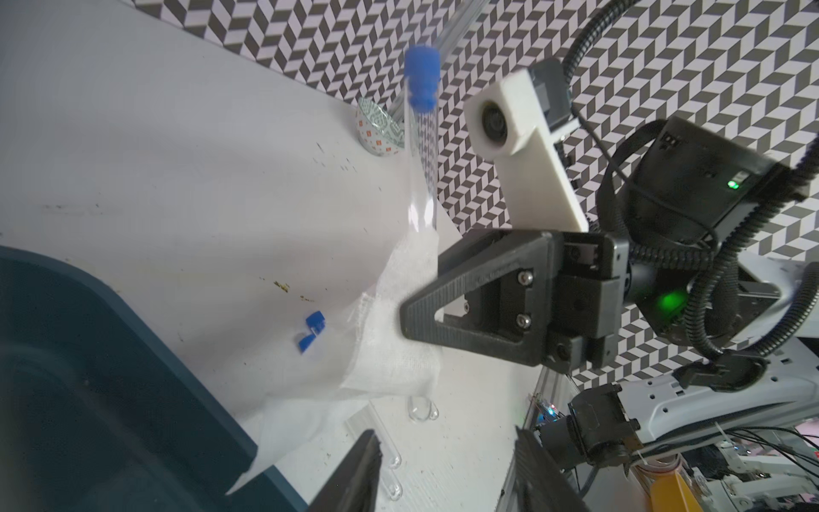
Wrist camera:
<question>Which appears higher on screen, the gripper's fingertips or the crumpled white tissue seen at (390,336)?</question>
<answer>The crumpled white tissue seen at (390,336).</answer>
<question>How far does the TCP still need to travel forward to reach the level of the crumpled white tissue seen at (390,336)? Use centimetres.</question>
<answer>4.0 cm.</answer>
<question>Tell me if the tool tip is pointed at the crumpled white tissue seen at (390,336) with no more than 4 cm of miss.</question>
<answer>Yes.</answer>
